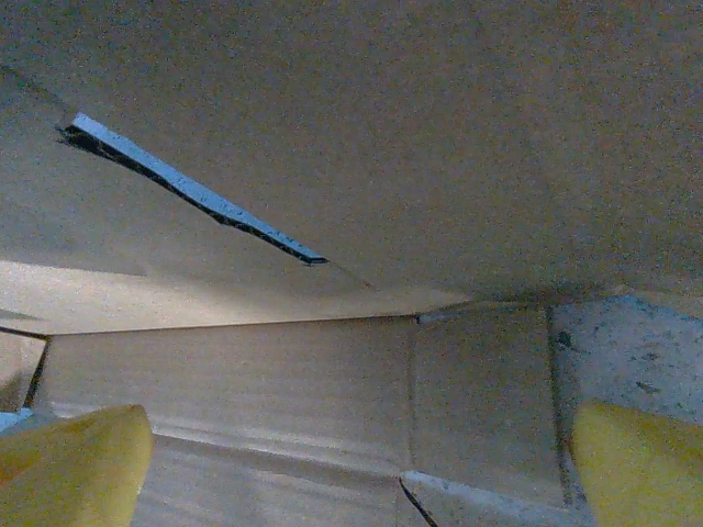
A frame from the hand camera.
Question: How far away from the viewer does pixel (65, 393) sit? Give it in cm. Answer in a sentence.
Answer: From the lens, pixel (65, 393) is about 26.0 centimetres away.

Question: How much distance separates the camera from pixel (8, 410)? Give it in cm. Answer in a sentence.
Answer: In camera coordinates, pixel (8, 410) has a depth of 27.8 centimetres.

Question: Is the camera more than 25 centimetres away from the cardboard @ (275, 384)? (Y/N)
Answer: N

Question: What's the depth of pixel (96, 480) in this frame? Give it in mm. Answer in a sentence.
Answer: The camera sees pixel (96, 480) at a depth of 76 millimetres.

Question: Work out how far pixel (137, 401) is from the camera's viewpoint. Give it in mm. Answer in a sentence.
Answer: Relative to the camera, pixel (137, 401) sits at a depth of 216 millimetres.

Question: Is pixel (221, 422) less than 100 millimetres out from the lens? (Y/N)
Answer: N

